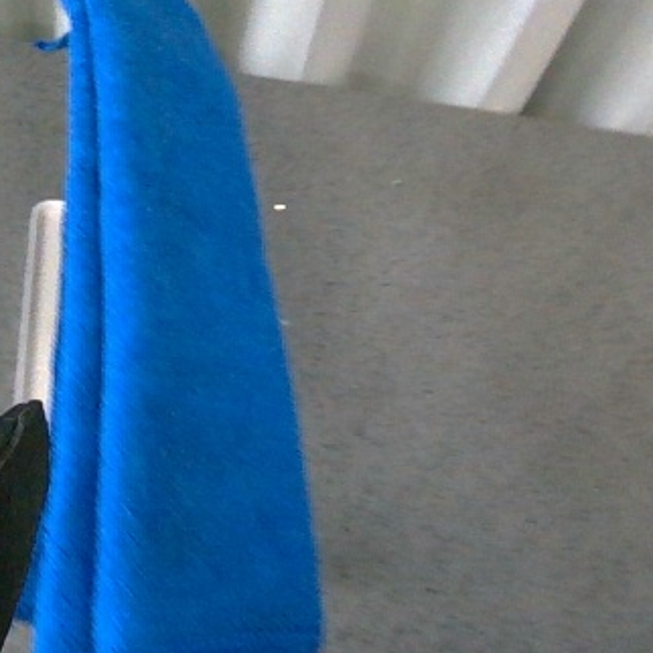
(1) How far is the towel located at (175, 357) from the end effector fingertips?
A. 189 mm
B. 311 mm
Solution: A
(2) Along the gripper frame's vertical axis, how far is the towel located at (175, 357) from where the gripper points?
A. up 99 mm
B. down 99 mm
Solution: B
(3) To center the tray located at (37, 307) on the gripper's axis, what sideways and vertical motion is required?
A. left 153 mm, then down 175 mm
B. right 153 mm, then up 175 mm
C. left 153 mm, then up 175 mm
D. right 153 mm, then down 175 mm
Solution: A
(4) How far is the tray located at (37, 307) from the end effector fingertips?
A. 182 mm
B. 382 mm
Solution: B
